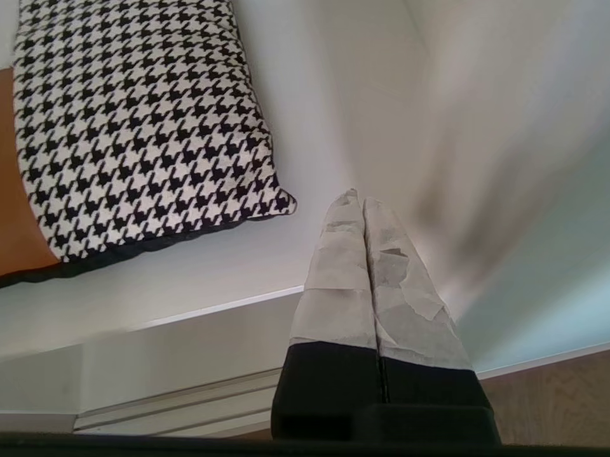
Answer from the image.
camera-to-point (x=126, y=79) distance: 16.4 in
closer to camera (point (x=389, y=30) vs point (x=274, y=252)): point (x=274, y=252)
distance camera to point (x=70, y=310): 17.7 in
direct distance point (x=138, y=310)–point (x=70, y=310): 3.2 in
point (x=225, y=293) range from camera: 16.9 in
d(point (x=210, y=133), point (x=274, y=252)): 5.4 in
